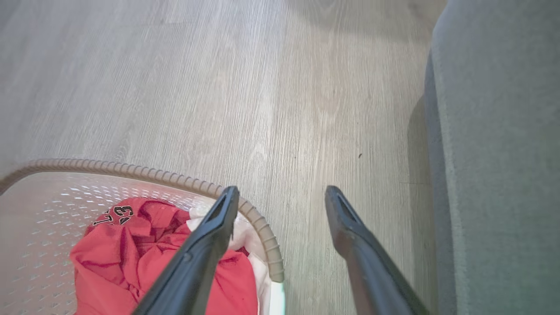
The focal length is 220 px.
Would you say pixel (240, 268) lies more than 5in from where the camera is?
[A] Yes
[B] No
A

Give me the depth of pixel (248, 155).
[A] 20.1in
[B] 9.1in
[C] 29.8in
[D] 13.5in
D

In this image, is pixel (102, 221) over 5in away from the camera?
[A] No
[B] Yes
B

